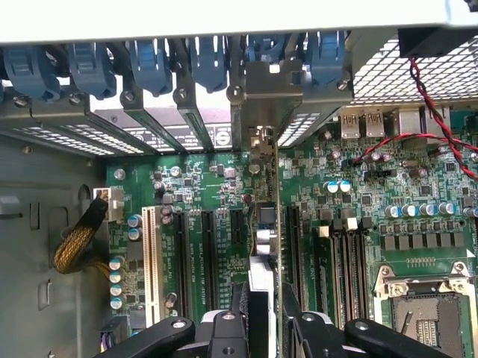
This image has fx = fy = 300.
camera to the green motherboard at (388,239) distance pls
214 millimetres
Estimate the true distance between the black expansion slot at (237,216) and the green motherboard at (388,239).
112 millimetres
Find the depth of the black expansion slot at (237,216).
211 millimetres
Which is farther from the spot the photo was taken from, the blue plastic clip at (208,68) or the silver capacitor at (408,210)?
the silver capacitor
